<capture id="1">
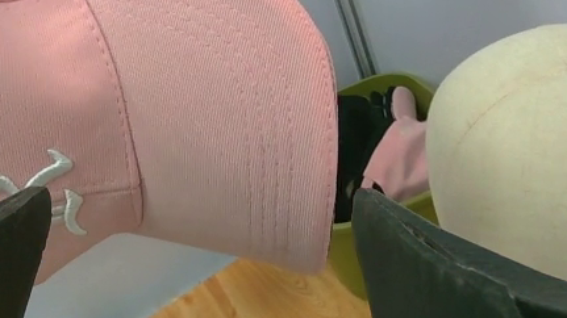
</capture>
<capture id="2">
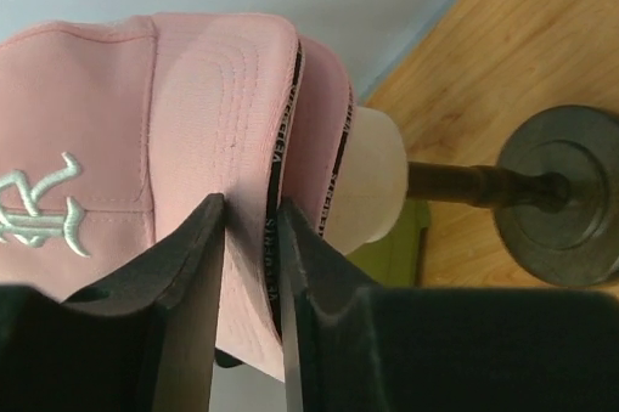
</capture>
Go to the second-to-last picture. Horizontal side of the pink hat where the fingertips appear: right
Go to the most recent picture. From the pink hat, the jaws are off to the right as seen in the photo.
